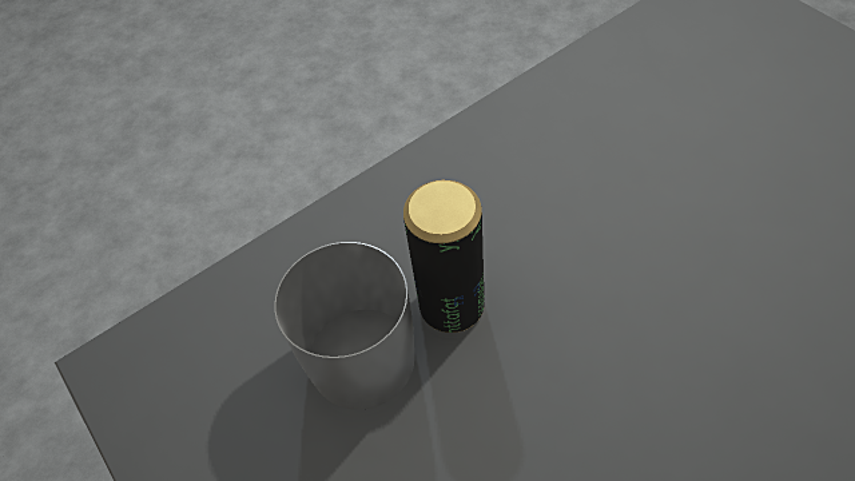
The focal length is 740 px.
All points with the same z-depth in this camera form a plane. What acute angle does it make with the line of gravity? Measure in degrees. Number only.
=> 55
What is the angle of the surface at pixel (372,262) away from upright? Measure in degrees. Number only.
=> 1
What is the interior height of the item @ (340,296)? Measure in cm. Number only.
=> 9
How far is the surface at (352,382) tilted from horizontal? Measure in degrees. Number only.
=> 88
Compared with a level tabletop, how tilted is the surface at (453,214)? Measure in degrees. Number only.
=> 0
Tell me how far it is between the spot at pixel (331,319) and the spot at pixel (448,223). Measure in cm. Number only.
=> 16
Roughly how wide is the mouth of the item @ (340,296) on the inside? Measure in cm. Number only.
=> 9
